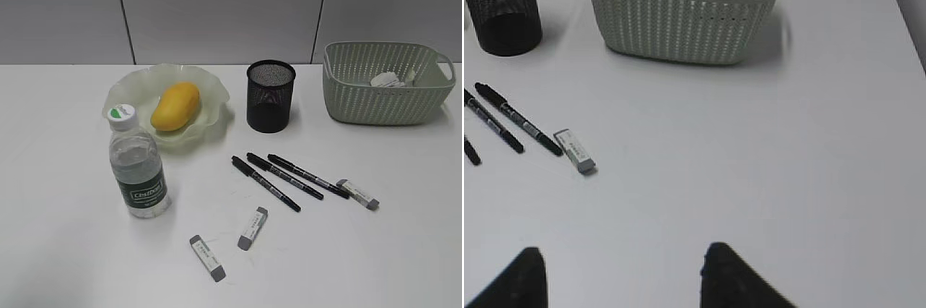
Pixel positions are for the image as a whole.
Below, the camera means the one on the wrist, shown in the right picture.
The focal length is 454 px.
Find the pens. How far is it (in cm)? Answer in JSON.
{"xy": [485, 120], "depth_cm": 44.5}
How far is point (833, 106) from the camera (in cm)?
46.8
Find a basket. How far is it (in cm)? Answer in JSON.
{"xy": [680, 20], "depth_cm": 45.5}
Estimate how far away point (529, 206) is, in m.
0.39
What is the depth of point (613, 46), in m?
0.51
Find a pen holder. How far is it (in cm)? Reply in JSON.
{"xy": [501, 13], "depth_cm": 47.6}
